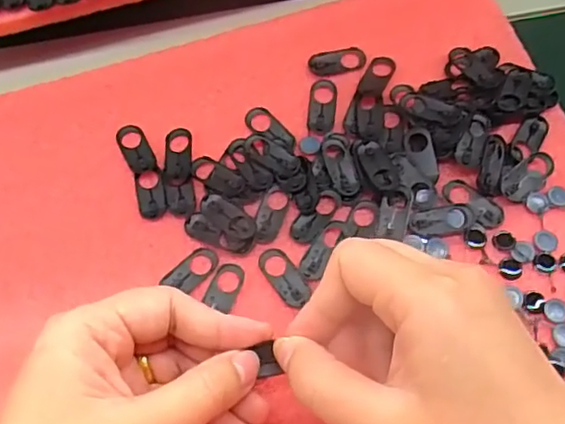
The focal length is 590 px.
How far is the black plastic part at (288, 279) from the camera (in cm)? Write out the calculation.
Edges: (264, 251), (305, 303)
True size ≈ 3.1 cm
Apparent size = √((305 - 264)² + (303 - 251)²) = 66 px
Distance from the camera = focal length × true size / apparent size = 590 × 3.1 / 66 = 27.7 cm
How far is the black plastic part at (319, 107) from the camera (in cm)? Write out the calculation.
Edges: (325, 79), (318, 135)
True size ≈ 3.0 cm
Apparent size = √((325 - 318)² + (135 - 79)²) = 56 px
Distance from the camera = focal length × true size / apparent size = 590 × 3.0 / 56 = 31.6 cm
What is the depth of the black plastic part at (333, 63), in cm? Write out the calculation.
Edges: (307, 67), (366, 56)
True size ≈ 3.2 cm
Apparent size = √((366 - 307)² + (67 - 56)²) = 60 px
Distance from the camera = focal length × true size / apparent size = 590 × 3.2 / 60 = 31.5 cm
